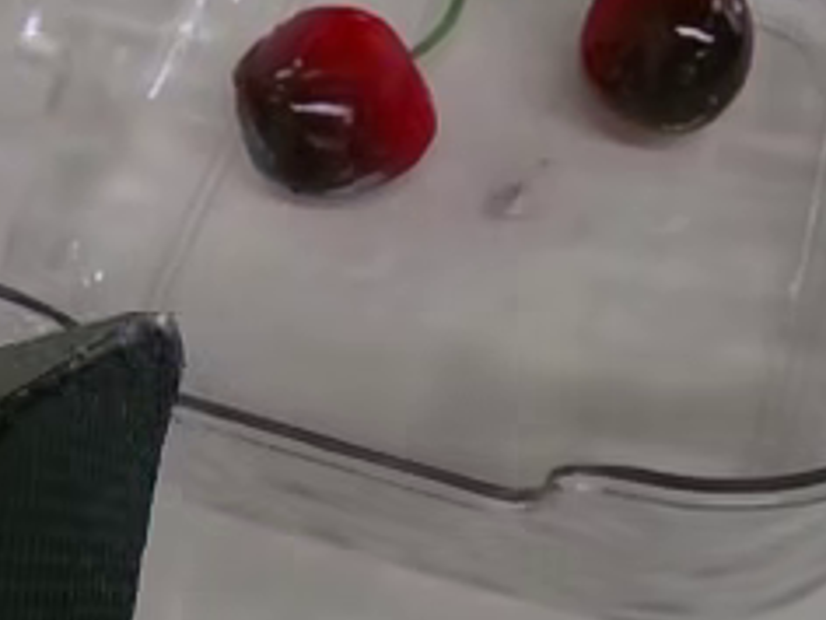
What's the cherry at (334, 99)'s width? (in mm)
32 mm
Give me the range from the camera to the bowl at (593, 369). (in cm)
23.5 cm
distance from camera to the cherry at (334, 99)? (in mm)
236 mm
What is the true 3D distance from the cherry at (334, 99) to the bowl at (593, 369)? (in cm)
6.4 cm
